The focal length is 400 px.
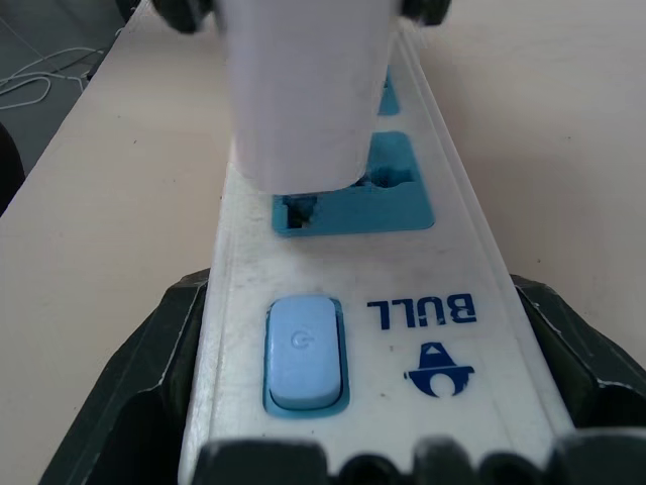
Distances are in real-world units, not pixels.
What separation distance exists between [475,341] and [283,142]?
48 millimetres

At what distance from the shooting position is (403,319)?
0.069m

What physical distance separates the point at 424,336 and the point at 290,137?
0.136ft

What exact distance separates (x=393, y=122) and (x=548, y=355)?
63 mm

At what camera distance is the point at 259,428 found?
0.196 ft

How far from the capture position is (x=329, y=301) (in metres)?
0.070

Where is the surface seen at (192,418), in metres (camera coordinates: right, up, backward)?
(-0.019, -0.027, -0.061)

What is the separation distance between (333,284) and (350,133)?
0.028 m

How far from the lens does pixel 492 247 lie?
78 mm

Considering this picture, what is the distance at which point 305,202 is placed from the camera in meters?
0.083

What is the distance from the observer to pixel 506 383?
6.2 cm

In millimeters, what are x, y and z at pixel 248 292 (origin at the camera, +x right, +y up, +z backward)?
(-12, -9, -72)

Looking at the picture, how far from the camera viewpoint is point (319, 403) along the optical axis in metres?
0.061

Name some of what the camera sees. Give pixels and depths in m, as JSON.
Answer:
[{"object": "blue socket", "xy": [389, 197], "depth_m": 0.085}, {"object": "switch", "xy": [301, 352], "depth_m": 0.065}, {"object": "power strip", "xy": [424, 293], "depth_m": 0.072}]

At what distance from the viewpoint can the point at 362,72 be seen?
0.061 m
